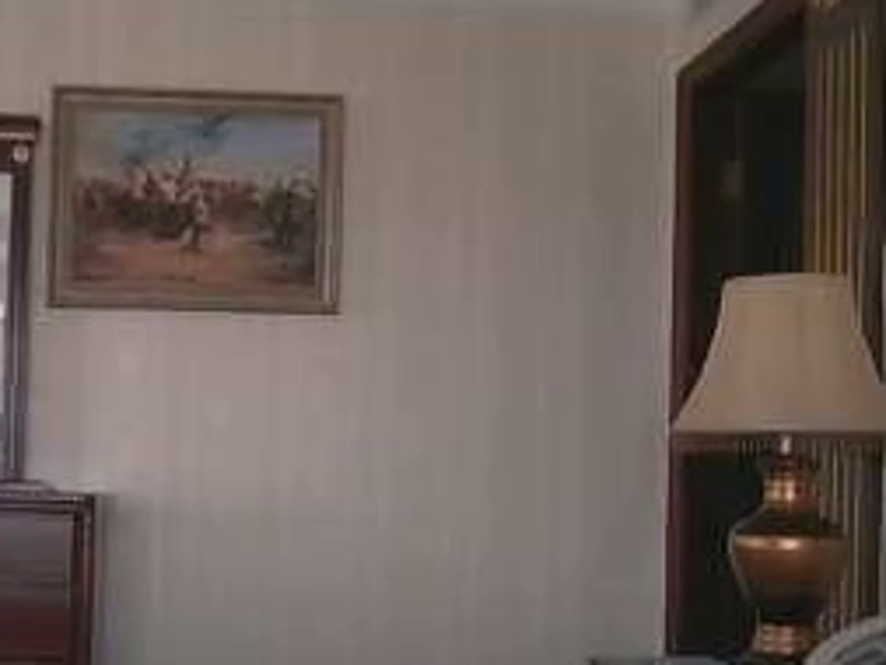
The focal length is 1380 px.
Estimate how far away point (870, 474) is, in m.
2.667
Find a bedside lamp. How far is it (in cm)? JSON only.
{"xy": [789, 379], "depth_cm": 242.6}
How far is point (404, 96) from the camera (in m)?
3.805
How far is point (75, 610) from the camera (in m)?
3.250
